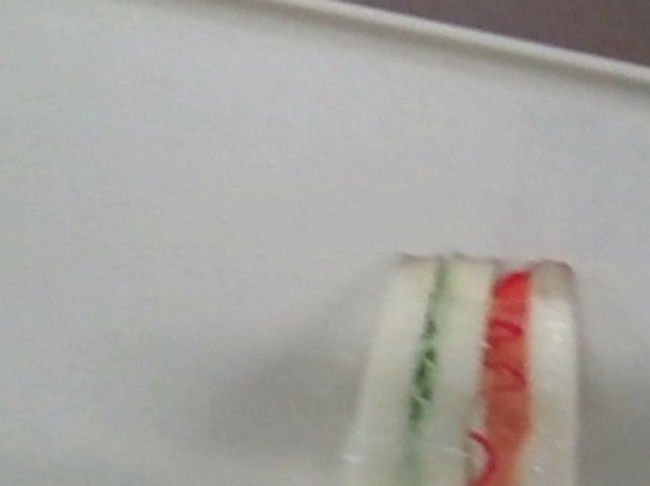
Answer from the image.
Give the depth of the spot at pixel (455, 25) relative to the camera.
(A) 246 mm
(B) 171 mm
(A) 246 mm
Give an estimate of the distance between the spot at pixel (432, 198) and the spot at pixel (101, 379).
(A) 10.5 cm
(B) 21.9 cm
(A) 10.5 cm
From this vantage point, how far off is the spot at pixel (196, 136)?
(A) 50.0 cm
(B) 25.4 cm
(B) 25.4 cm
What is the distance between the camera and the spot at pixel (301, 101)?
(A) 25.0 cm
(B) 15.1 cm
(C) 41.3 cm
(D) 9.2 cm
(A) 25.0 cm
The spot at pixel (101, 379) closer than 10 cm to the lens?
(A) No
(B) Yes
(A) No
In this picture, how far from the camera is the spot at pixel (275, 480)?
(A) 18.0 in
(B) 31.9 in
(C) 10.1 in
(C) 10.1 in
